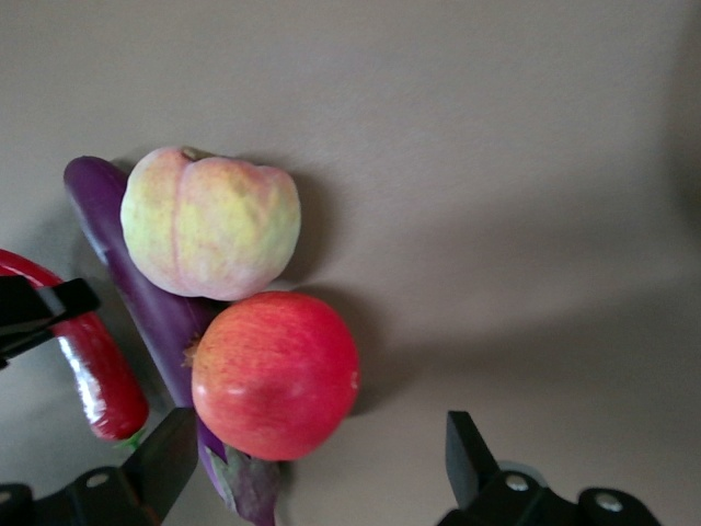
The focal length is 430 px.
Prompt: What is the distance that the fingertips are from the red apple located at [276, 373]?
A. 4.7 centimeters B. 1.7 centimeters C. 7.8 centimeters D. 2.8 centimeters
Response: D

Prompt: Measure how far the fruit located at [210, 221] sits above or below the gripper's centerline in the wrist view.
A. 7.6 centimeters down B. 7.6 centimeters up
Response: B

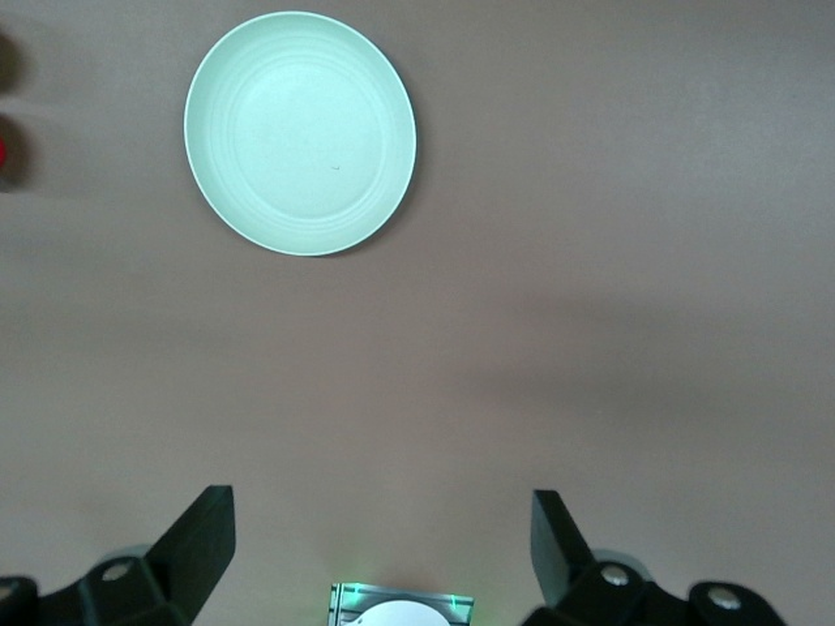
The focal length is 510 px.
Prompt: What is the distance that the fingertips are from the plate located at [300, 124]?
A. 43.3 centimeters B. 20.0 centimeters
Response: A

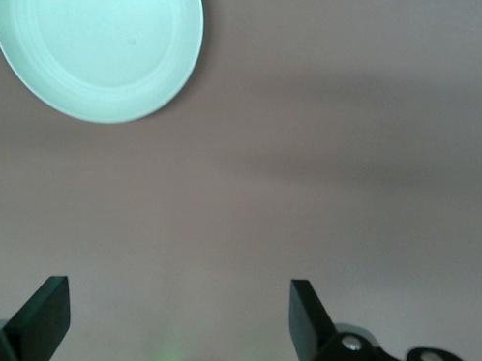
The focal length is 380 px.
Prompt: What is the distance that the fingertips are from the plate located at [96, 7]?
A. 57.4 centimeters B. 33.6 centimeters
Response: B

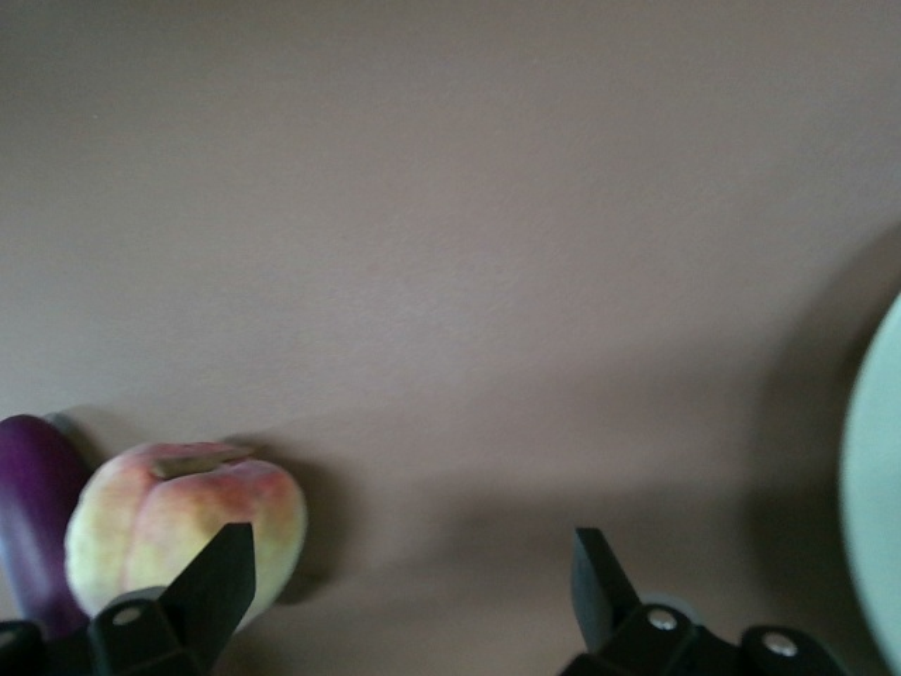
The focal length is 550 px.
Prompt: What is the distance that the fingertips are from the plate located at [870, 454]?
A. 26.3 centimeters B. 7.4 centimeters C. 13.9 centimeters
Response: C

